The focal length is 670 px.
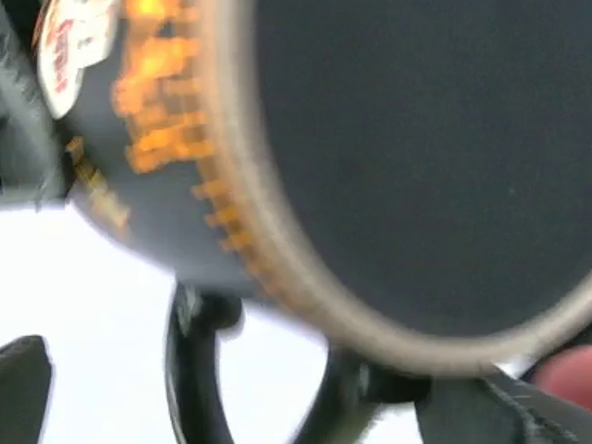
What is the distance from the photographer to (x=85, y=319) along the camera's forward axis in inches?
27.44

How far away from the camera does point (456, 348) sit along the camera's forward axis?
0.352 ft

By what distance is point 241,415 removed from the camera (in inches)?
31.41

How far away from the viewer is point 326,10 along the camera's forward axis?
93 mm

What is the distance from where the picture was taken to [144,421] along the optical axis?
0.751m

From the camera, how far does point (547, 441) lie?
3.43 inches

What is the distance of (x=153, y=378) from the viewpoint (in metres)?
0.744

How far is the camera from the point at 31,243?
2.161 feet

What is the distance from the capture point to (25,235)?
25.77 inches

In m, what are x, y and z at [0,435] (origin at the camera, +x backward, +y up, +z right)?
(-0.112, -0.038, -0.052)

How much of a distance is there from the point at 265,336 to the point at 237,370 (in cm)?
5.3

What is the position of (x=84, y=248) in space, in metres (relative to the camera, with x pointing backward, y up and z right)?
(-0.681, -0.028, -0.222)

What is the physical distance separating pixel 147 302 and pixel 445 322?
0.647 meters

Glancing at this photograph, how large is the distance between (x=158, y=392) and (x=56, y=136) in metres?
0.655

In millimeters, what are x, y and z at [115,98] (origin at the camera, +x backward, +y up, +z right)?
(-116, 21, -32)

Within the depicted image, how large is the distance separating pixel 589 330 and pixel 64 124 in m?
0.699
